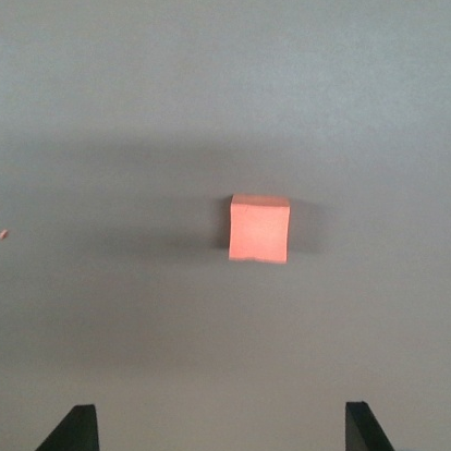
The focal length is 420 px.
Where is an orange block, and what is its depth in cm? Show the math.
Pixel: (258, 228)
Edge pixels: (229, 227), (288, 231)
Apparent size = sqrt((288 - 229)^2 + (231 - 227)^2) = 59 px
Actual size ≈ 6.2 cm
Distance = focal length * actual size / apparent size = 420 * 6.2 / 59 = 44.1 cm
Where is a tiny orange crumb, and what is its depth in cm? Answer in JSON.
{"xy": [3, 233], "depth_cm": 52.3}
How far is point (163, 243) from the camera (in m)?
0.518
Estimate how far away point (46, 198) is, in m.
0.506
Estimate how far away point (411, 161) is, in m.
0.474
